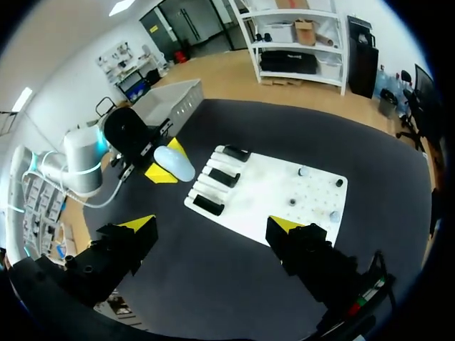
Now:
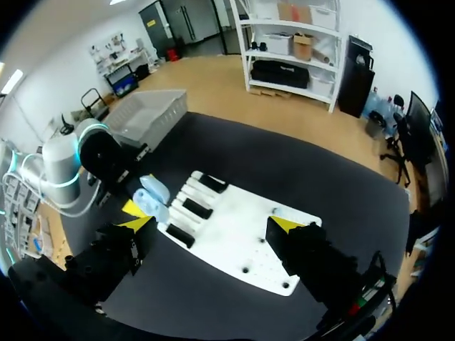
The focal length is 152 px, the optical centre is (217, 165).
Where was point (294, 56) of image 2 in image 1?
[298, 42]
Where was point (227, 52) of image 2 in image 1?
[234, 48]
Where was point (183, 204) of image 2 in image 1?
[209, 175]
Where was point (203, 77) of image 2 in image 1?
[214, 74]
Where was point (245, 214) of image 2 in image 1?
[272, 178]
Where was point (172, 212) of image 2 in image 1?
[198, 186]
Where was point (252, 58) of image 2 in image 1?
[259, 50]
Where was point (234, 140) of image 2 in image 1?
[253, 116]
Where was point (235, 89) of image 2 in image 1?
[247, 82]
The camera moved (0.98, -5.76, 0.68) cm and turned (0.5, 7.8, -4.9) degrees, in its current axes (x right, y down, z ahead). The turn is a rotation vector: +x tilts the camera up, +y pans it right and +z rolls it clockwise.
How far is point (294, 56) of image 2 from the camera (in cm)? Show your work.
Same point in image 1: (298, 42)
Lens distortion: too large to triangulate
Depth ≈ 114.6 cm
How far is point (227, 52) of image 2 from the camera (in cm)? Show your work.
Same point in image 1: (234, 48)
Lens distortion: too large to triangulate
Depth ≈ 285.8 cm
